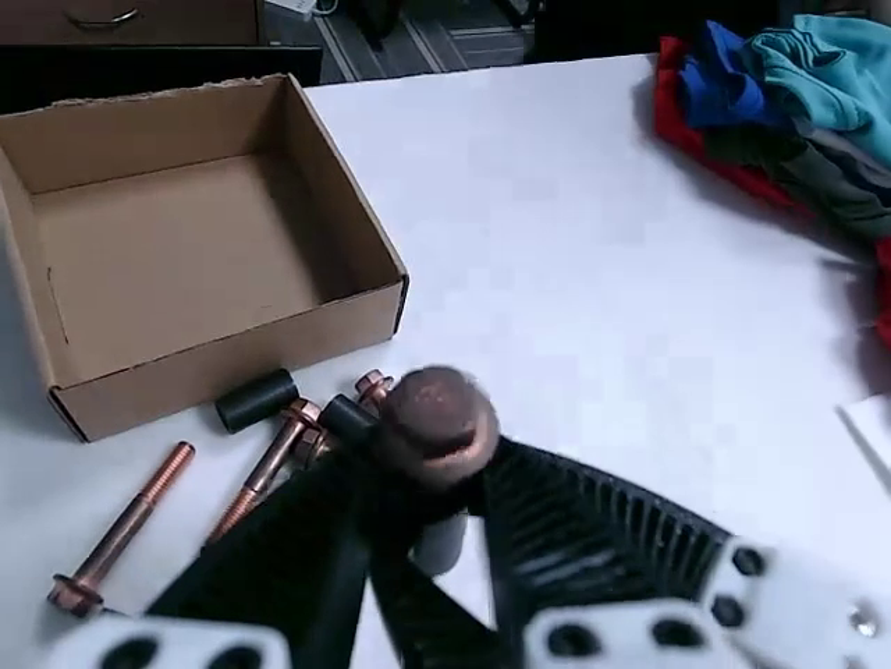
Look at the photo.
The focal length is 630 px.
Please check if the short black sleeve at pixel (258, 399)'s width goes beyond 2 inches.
Nope
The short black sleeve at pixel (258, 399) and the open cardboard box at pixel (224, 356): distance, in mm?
Close to 27 millimeters.
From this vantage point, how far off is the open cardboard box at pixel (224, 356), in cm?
The camera is 26.5 centimeters from the open cardboard box at pixel (224, 356).
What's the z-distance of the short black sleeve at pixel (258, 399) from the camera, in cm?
Somewhere near 28.2 centimeters.
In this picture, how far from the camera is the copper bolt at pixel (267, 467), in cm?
Its depth is about 27.4 centimeters.
